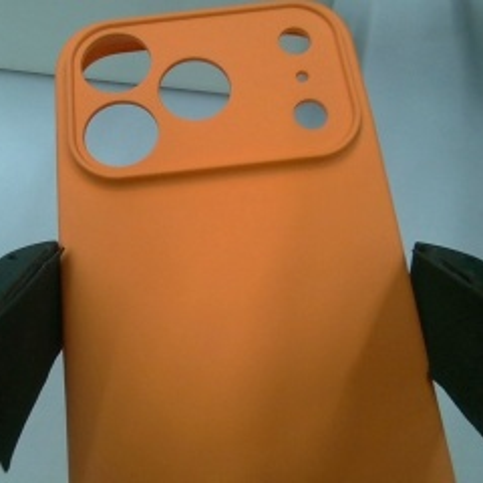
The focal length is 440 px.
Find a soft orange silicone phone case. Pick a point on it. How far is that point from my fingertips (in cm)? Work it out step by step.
Where the fingertips would meet: at (224, 270), depth ≈ 11.4 cm
Soft orange silicone phone case: at (248, 363), depth ≈ 8.1 cm
Forward = object depth - fingertip depth = 8.1 - 11.4 = -3.3 cm
Right of the fingertips ≈ 0.2 cm
Down from the fingertips ≈ 1.5 cm
Straight-line distance = sqrt(forward^2 + right^2 + down^2) = sqrt((-3.3)^2 + 0.2^2 + 1.5^2) = 3.6 cm
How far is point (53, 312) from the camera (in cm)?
8.5
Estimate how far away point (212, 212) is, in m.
0.089
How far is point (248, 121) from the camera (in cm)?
9.3
